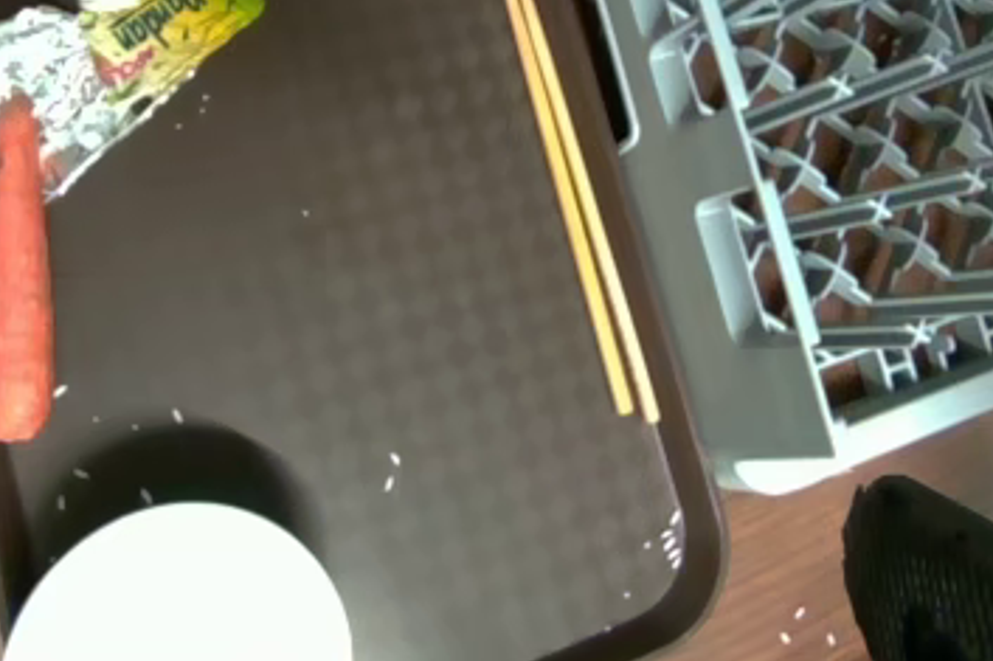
Operator: sideways + vertical offset from gripper axis to the white bowl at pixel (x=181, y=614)
Tell me briefly.
Robot: Slide 3.7 inches left and 8.8 inches down.
Operator: Relative to the TCP, is the carrot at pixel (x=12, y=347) off to the right?
Robot: No.
Operator: Compute the lateral displacement of the brown tray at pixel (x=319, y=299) from the center of the fingertips. Tell me briefly.
Robot: For the brown tray: 1.8 inches left.
